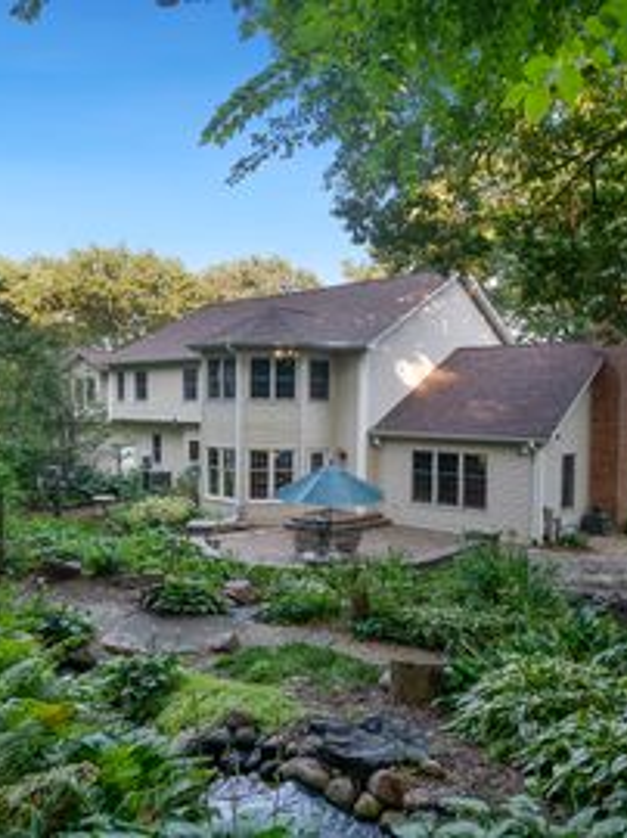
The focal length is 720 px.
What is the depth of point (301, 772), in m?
4.688
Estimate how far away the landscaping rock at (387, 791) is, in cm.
440.2
